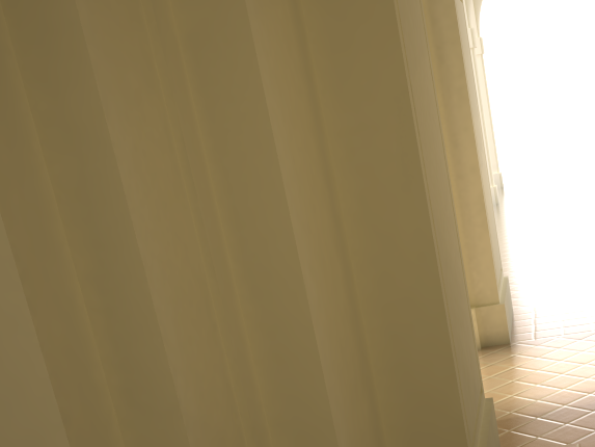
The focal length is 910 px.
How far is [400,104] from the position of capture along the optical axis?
470 cm

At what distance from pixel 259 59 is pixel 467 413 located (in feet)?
7.83

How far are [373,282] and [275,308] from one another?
1.03 meters

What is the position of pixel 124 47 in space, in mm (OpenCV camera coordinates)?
(-607, -607, 3452)

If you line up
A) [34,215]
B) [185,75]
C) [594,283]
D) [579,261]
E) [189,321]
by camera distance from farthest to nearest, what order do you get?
1. [579,261]
2. [594,283]
3. [185,75]
4. [189,321]
5. [34,215]

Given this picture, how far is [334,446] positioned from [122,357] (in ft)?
3.79

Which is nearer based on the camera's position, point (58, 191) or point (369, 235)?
point (58, 191)

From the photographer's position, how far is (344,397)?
166 inches

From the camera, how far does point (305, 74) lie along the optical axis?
15.0 ft

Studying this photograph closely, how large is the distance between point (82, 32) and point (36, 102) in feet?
0.93

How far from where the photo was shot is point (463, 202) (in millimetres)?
9146

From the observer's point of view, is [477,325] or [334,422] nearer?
[334,422]

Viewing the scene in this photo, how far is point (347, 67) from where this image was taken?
15.5 feet

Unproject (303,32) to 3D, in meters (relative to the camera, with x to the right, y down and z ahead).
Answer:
(0.04, -0.91, 4.69)

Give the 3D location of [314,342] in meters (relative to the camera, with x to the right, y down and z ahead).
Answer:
(0.07, 0.51, 3.93)

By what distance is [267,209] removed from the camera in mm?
3898

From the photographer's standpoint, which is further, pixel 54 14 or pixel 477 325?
pixel 477 325

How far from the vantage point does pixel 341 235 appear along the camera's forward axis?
4732 millimetres

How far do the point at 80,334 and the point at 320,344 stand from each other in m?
1.14

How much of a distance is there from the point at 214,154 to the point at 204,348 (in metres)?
0.83

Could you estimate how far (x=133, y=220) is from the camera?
323 centimetres

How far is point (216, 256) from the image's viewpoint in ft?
12.5

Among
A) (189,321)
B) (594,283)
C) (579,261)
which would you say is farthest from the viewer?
(579,261)
